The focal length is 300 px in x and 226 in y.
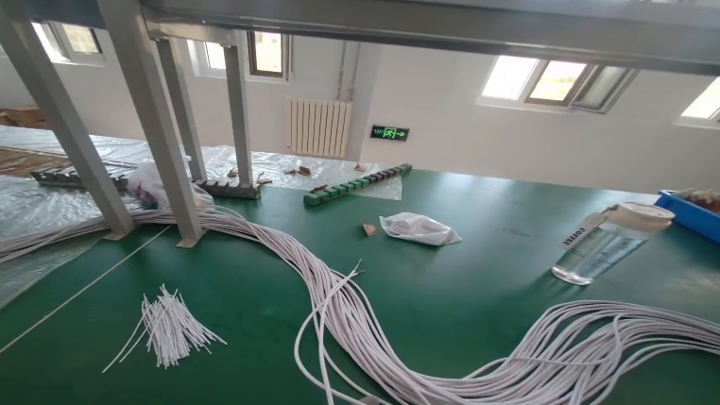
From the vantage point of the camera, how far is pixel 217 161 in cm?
103.5

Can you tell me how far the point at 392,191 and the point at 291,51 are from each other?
222.0cm

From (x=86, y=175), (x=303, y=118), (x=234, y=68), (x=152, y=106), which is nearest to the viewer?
(x=152, y=106)

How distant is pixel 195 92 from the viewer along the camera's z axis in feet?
9.122

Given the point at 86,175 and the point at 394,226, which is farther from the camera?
the point at 394,226

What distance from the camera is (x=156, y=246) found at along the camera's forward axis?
534 millimetres

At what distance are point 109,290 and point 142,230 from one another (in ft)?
0.700

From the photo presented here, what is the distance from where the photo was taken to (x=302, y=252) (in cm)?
52.6

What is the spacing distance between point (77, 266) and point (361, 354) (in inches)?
19.99

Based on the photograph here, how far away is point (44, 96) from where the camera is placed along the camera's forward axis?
411 millimetres

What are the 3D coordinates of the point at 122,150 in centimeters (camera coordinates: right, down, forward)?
(-84.2, -24.2, 106.4)

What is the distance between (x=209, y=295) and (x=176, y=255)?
0.161 meters

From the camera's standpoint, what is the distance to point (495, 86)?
3.138 meters

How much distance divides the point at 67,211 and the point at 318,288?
24.36 inches

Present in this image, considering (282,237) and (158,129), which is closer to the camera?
(158,129)

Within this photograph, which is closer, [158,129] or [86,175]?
[158,129]

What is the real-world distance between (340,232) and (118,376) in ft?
1.714

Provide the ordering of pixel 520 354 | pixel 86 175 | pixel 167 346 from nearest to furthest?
pixel 167 346
pixel 520 354
pixel 86 175

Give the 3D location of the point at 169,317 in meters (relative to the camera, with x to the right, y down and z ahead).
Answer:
(-0.266, 0.208, 0.357)

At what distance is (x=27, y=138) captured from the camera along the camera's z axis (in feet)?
3.425

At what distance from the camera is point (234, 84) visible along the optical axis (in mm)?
689

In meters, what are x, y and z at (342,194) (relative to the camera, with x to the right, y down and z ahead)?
(-0.051, -0.026, 0.863)

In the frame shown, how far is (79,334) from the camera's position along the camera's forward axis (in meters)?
0.319
